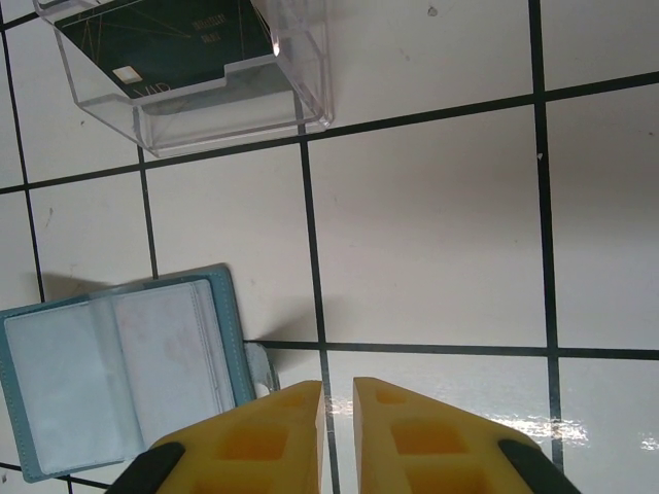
Input: Let me know the depth of pixel (x=612, y=296).
Options: 290 mm | 153 mm | 551 mm | 1047 mm
Output: 153 mm
Input: What's the as-the-crow-flies distance from pixel (x=448, y=40) to pixel (x=612, y=296)?
Options: 119 mm | 59 mm
Output: 119 mm
Input: Please report the distance between the lens and pixel (x=558, y=233).
Options: 509 mm | 283 mm | 157 mm | 917 mm
Output: 157 mm
Input: Between pixel (x=558, y=233) and pixel (x=28, y=245), how far is it?
Options: 1309 mm | 501 mm | 810 mm | 310 mm
Output: 310 mm
Input: Looking at this photo, what's the depth of pixel (x=28, y=245)?
Options: 268 mm | 716 mm | 164 mm | 438 mm
Output: 268 mm
Input: Guess how far pixel (x=328, y=51) is from the lens.
Options: 182 mm | 96 mm
Output: 182 mm
